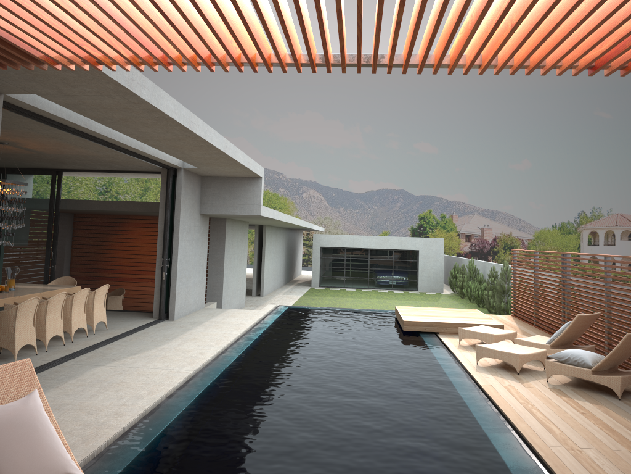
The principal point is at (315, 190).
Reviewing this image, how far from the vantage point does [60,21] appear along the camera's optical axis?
3.25 metres

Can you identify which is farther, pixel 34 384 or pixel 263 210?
pixel 263 210

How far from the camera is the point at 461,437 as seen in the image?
5.22m

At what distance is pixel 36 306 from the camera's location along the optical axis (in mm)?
7887

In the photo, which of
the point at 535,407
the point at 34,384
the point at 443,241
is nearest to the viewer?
the point at 34,384

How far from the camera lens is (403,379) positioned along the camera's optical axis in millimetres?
7340

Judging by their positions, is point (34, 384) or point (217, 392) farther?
point (217, 392)

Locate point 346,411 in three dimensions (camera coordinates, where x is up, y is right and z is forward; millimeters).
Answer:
(-2377, 330, 5889)

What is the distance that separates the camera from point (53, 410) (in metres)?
5.56

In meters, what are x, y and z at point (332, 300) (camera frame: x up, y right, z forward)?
(-4.46, 0.69, 22.17)

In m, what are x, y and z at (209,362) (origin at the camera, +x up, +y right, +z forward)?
(-2.48, -1.53, 7.91)

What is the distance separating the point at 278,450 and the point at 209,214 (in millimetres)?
9304

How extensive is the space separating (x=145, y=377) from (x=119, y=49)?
15.4 feet

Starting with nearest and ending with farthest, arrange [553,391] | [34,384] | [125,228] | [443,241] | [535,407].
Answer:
[34,384] → [535,407] → [553,391] → [125,228] → [443,241]

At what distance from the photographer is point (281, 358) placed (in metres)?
8.37

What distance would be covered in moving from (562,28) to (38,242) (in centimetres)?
1262

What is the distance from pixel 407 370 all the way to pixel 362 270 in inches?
815

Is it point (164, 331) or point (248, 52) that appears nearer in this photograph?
point (248, 52)

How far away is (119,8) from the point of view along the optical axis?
3.04 meters

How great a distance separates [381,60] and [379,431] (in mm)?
3548

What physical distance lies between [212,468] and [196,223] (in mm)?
9017

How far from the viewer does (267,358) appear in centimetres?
834

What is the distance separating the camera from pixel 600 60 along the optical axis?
3.75 m
